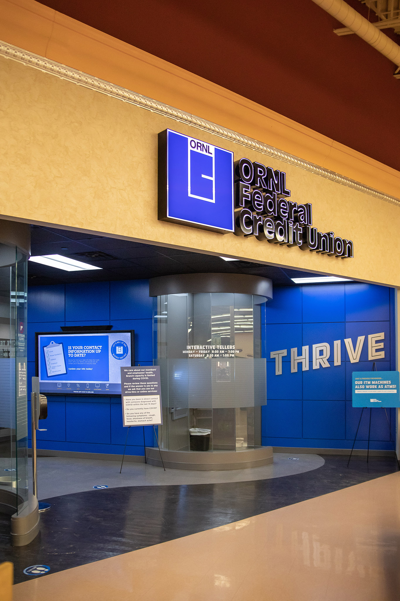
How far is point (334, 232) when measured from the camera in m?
6.44

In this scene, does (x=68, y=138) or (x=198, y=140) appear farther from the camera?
(x=198, y=140)

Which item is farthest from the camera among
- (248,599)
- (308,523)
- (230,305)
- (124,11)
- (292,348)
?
(292,348)

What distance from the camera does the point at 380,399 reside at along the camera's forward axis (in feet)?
26.5

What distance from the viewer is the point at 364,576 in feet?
12.8

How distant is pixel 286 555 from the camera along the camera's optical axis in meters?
4.32

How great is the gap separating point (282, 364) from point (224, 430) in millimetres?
2232

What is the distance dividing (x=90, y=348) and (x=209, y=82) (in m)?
5.51

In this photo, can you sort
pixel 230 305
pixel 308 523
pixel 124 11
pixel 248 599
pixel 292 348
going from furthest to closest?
pixel 292 348 > pixel 230 305 > pixel 308 523 > pixel 124 11 > pixel 248 599

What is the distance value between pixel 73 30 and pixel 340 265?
13.9ft

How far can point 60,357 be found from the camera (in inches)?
360

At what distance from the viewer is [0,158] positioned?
3.48 m

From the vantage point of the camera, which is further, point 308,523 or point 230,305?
point 230,305

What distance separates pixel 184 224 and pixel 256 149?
4.75 feet

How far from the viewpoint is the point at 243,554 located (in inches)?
170

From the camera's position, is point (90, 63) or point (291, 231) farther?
point (291, 231)

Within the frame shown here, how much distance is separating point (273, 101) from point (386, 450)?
20.9 ft

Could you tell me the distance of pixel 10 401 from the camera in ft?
15.7

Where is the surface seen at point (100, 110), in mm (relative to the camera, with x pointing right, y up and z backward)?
(-821, 1567, -4094)

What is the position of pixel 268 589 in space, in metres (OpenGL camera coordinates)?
(0.51, -2.14, -3.68)

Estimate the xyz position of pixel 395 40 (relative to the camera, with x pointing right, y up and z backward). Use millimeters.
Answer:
(2507, 3319, -6359)

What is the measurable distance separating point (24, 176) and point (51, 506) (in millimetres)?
4030

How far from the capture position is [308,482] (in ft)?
22.8
